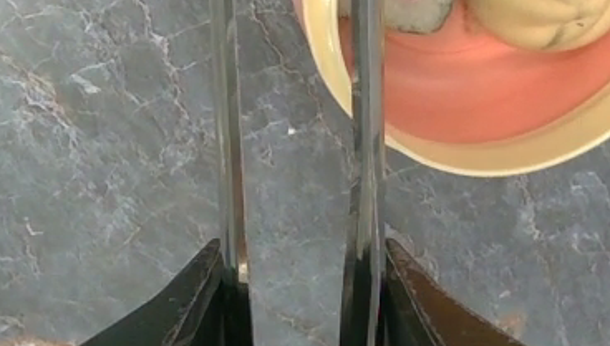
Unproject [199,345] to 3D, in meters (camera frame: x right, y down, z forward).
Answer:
(-0.014, 0.023, 0.095)

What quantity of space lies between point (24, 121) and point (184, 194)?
0.059 meters

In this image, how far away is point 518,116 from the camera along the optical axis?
226mm

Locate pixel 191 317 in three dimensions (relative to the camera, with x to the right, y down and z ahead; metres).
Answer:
(-0.016, 0.020, 0.099)

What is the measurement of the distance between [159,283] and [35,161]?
2.71 inches

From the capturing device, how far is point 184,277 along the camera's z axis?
11.9 centimetres

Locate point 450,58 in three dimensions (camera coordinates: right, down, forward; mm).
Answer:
(47, -37, 230)

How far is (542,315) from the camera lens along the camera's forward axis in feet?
1.086

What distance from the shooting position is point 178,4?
0.720 feet

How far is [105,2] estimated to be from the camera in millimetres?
215

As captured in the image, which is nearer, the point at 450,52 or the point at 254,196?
the point at 450,52

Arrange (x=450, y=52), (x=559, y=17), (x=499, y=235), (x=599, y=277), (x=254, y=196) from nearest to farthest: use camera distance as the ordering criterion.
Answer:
(x=559, y=17)
(x=450, y=52)
(x=254, y=196)
(x=499, y=235)
(x=599, y=277)

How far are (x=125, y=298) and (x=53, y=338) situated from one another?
3.3 centimetres

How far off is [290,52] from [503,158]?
0.076m

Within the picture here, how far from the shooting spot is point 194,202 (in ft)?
0.852

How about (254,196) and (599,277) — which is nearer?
(254,196)

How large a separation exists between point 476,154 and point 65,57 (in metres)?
0.129

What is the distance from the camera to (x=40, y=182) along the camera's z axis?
24.3cm

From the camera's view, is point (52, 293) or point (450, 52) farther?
point (52, 293)

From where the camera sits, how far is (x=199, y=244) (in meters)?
0.270

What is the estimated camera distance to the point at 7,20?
21.2 cm

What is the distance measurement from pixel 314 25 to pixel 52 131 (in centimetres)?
10.2

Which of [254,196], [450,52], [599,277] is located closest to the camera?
[450,52]
